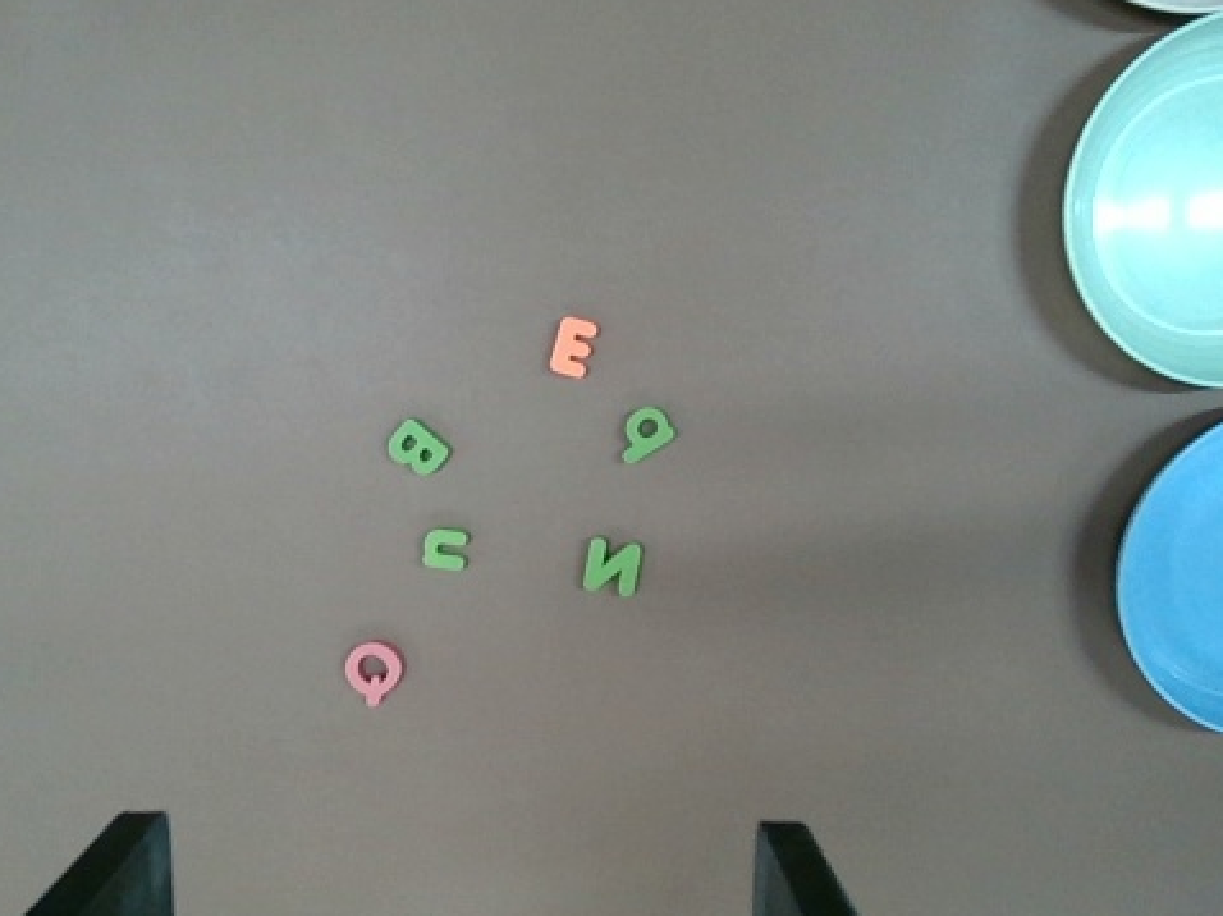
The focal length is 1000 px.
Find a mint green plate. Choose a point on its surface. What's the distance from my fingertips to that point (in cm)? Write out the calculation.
Where the fingertips would meet: at (465, 869), depth ≈ 16.4 cm
Mint green plate: at (1203, 165), depth ≈ 54.1 cm
Forward = object depth - fingertip depth = 54.1 - 16.4 = 37.7 cm
Right of the fingertips ≈ 38.3 cm
Down from the fingertips ≈ -24.4 cm
Straight-line distance = sqrt(forward^2 + right^2 + down^2) = sqrt(37.7^2 + 38.3^2 + (-24.4)^2) = 59.0 cm
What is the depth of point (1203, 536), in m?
0.570
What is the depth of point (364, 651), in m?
0.588
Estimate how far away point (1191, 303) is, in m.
0.551
